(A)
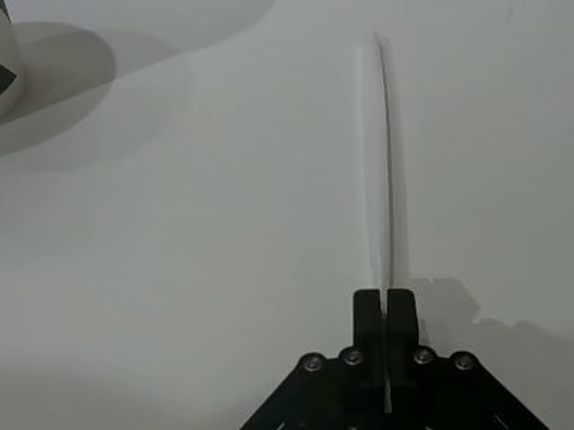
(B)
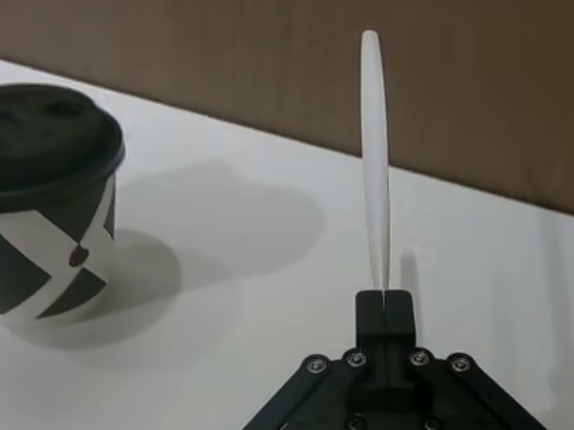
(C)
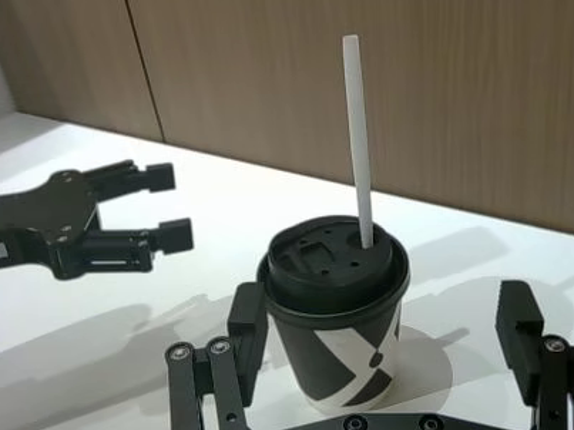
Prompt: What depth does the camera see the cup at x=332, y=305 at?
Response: 11.8 inches.

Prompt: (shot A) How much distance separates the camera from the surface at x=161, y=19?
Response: 11.3 inches.

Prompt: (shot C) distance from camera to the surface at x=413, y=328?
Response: 16.1 inches.

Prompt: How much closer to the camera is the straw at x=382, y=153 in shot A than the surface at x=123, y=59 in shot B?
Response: 10.4 inches.

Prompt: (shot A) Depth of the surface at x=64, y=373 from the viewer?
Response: 7.0 inches.

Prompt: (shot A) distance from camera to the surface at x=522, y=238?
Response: 7.8 inches.

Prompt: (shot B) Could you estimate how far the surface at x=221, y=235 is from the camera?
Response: 12.8 inches.

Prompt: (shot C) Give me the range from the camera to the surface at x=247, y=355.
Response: 6.2 inches.

